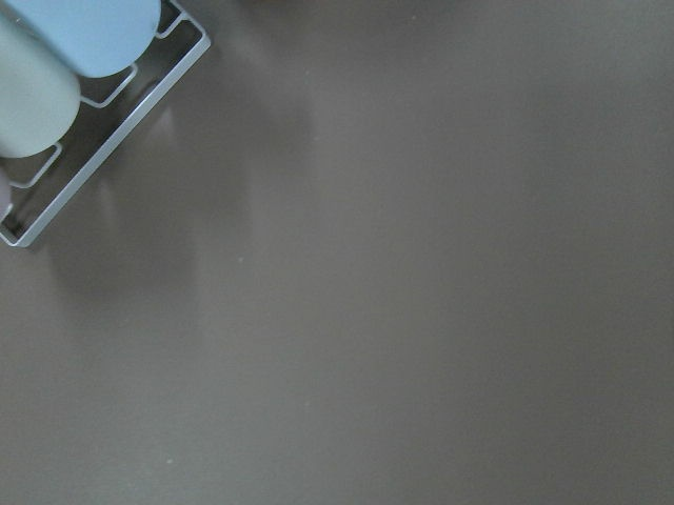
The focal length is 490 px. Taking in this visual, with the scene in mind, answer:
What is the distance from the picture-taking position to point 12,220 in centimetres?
40.5

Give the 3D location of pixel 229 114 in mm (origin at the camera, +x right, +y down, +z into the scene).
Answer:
(-87, -113, 393)

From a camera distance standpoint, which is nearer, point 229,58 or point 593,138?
point 593,138

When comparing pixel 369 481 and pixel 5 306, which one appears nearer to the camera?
pixel 369 481

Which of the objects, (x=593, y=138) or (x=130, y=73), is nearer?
(x=593, y=138)

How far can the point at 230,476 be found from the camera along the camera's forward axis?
1.258 ft

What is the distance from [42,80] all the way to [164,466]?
29.2 centimetres

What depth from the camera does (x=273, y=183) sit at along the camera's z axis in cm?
38.8

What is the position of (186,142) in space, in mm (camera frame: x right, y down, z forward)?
(-121, -91, 395)

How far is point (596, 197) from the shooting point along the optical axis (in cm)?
36.7

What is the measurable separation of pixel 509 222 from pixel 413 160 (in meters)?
0.087

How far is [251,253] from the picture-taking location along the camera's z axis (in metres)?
0.388

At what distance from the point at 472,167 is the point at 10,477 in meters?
0.448

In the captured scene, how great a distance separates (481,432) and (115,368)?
0.291 metres

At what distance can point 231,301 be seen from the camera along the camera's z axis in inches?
15.26

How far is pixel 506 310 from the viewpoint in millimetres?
370

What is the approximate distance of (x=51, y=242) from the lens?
1.317 feet

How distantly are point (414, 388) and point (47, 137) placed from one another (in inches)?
12.15

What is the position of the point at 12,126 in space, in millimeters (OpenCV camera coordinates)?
(-198, -79, 297)

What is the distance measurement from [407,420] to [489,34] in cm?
30.4

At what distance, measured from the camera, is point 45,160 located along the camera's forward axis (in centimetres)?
40.0
